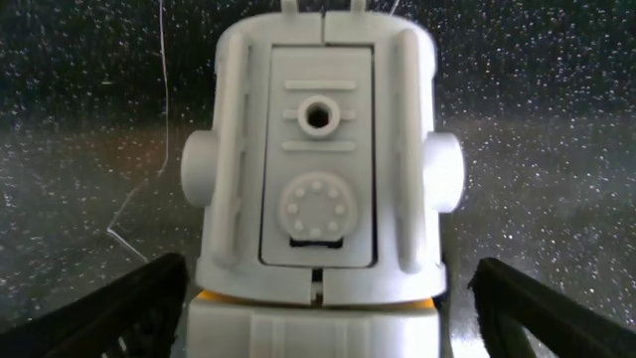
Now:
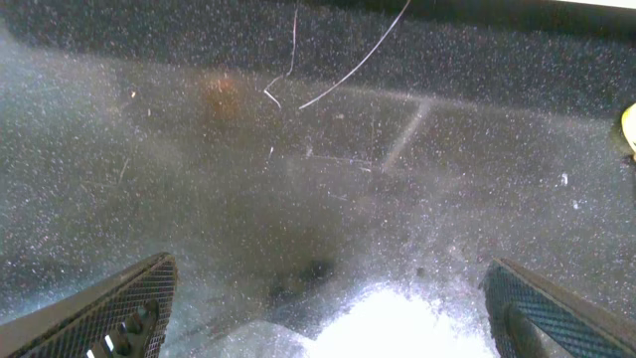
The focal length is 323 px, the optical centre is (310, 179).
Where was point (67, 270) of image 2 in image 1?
out of view
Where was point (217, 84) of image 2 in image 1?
out of view
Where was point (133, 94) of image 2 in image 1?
out of view
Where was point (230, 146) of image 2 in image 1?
out of view
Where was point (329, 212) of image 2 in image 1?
out of view
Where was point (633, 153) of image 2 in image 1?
out of view
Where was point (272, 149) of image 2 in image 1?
out of view
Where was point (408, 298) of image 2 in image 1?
out of view
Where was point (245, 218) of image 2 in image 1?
out of view
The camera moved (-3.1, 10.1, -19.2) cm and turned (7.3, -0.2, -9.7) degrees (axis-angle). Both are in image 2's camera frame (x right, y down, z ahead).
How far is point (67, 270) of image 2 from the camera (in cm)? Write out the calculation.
Same point in image 1: out of view, so can't triangulate
Depth by eye: about 25.2 cm
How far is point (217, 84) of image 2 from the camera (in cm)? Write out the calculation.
Same point in image 1: out of view, so can't triangulate
Depth by eye: about 31.0 cm
